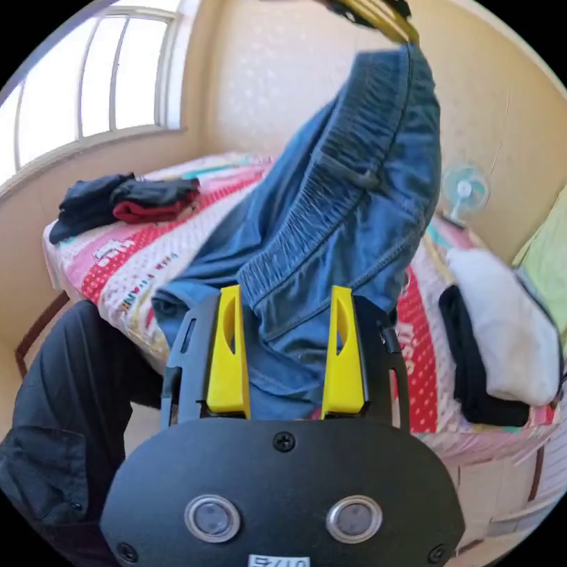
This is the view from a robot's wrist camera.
If you measured from the camera, would the spot at pixel (432, 394) or the spot at pixel (456, 296) be closer?
The spot at pixel (432, 394), by the look of it.
If you measured from the camera, would the spot at pixel (147, 215) or the striped cartoon sheet located at (117, 257) be closer?
The striped cartoon sheet located at (117, 257), by the look of it.
If you measured from the camera, would the spot at pixel (185, 243) or the spot at pixel (409, 349) be closer?
The spot at pixel (409, 349), by the look of it.
If you measured from the camera, would the spot at pixel (165, 238) or the spot at pixel (123, 277) be closer?
The spot at pixel (123, 277), by the look of it.
What's the distance between the striped cartoon sheet located at (117, 257) and the spot at pixel (123, 277)?
About 3.1 inches.
